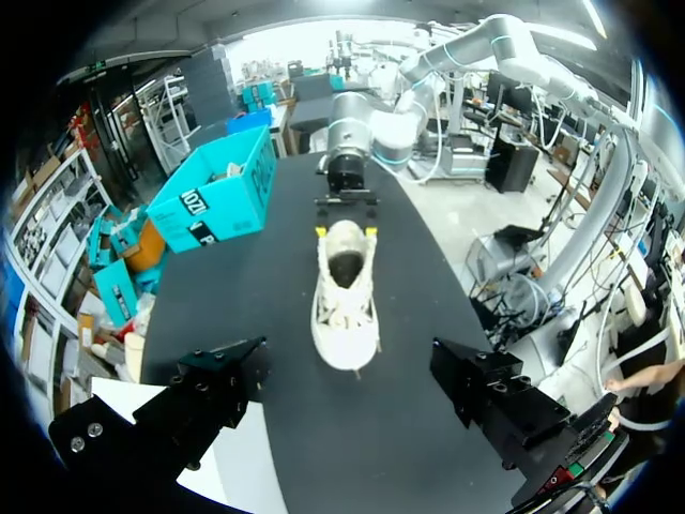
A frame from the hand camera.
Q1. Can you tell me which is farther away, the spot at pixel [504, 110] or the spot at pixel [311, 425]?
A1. spot at pixel [504, 110]

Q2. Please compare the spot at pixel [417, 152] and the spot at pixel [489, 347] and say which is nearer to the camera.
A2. spot at pixel [489, 347]

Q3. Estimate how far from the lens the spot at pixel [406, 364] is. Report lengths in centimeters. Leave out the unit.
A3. 30.6

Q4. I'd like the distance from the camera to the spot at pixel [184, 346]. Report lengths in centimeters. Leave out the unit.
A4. 33.1

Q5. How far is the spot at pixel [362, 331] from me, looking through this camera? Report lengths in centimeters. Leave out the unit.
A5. 29.0

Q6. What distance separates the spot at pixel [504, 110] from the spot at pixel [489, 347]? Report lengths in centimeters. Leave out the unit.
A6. 237.6

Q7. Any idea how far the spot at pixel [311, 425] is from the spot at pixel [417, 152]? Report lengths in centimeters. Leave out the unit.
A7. 244.0

